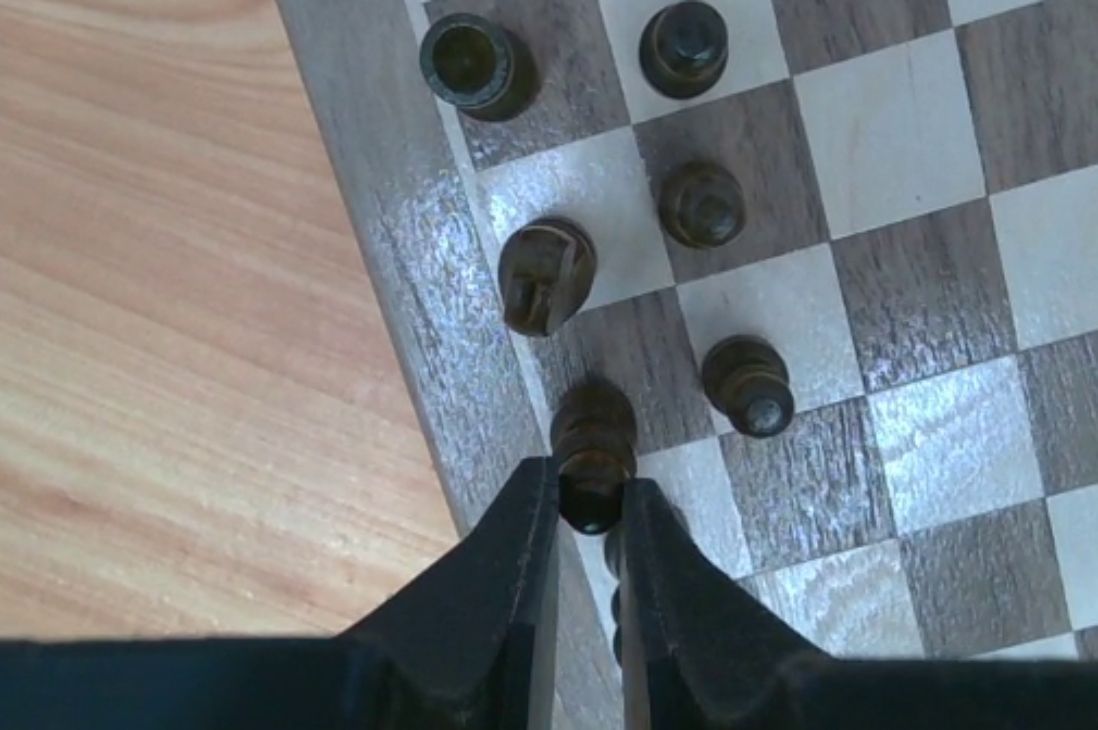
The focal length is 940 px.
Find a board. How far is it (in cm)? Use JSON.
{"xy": [990, 118], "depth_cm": 16.9}
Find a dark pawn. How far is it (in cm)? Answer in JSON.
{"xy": [742, 372], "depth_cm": 16.2}
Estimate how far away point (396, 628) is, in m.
0.083
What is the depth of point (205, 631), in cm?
22.2
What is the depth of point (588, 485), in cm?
14.8
